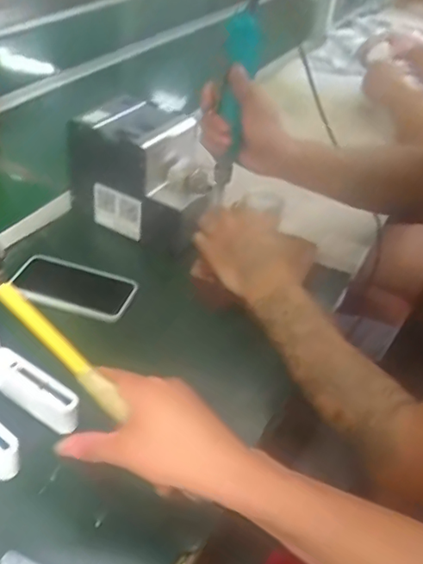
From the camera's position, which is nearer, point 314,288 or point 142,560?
point 142,560

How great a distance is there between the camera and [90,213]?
779 mm

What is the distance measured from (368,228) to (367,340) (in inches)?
9.25

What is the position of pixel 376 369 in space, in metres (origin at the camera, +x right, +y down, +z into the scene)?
(0.157, 0.084, 0.525)

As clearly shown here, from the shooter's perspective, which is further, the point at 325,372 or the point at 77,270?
the point at 77,270

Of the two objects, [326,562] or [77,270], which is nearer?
[326,562]

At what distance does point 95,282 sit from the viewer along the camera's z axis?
27.36 inches

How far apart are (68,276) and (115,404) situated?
307 mm

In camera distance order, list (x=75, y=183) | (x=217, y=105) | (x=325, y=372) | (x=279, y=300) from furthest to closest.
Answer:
(x=75, y=183) → (x=217, y=105) → (x=279, y=300) → (x=325, y=372)

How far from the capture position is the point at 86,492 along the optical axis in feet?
1.53

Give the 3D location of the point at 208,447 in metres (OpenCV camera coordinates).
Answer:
(-0.003, 0.118, 0.385)

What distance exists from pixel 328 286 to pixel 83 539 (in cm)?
51.0

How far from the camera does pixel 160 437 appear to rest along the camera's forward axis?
384mm

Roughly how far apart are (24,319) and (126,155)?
32.1cm

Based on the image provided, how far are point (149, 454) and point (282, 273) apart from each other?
27.7 cm

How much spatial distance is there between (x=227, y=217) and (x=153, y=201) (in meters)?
0.11

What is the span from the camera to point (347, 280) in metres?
0.79

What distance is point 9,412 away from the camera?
1.697 feet

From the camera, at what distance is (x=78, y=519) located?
44.8 centimetres

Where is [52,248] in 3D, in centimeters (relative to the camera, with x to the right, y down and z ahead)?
(-21.4, -4.5, 73.5)

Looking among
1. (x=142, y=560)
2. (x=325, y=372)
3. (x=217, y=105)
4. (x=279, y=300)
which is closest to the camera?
(x=142, y=560)

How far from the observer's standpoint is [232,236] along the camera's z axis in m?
0.65

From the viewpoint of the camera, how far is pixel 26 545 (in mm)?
428
